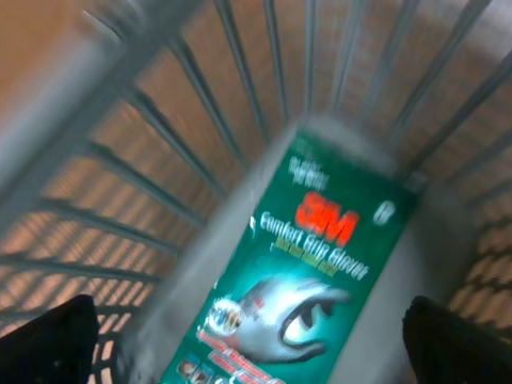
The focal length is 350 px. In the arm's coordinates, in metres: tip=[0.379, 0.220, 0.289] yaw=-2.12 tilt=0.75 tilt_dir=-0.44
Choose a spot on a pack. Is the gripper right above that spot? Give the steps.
Pack: at (270, 330)
Where the gripper would land: (273, 300)
Gap right in the image ≈ -0.004 m
Gap up in the image ≈ -0.027 m
Image right, in the arm's axes = (cos(yaw), sin(yaw)) = (cos(-2.12), sin(-2.12)) = (-0.522, -0.853)
Image up, in the arm's axes = (-sin(yaw), cos(yaw)) = (0.853, -0.522)
Move = gap right * image right + gap up * image up = -0.004 * (-0.522, -0.853) + (-0.027) * (0.853, -0.522) = (-0.021, 0.018) m
New position = tip + move = (0.379, 0.220) + (-0.021, 0.018) = (0.358, 0.238) m
Length of the move = sqrt((-0.021)^2 + 0.018^2) = 0.028 m
Lined up (within 0.02 m)? 0.028 >= 0.02, so no
